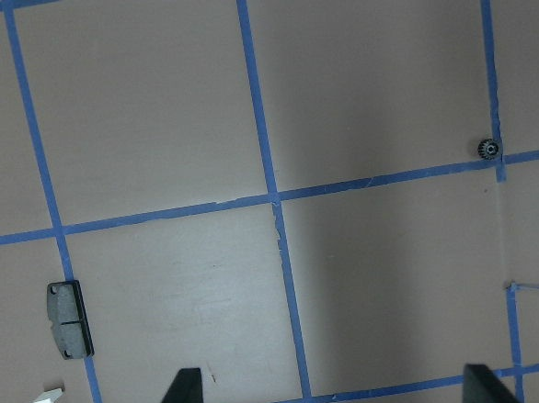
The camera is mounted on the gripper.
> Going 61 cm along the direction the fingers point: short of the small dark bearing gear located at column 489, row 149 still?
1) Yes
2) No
2) No
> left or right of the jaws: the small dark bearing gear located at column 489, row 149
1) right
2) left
1) right
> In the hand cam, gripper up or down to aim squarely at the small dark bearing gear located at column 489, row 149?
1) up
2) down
1) up
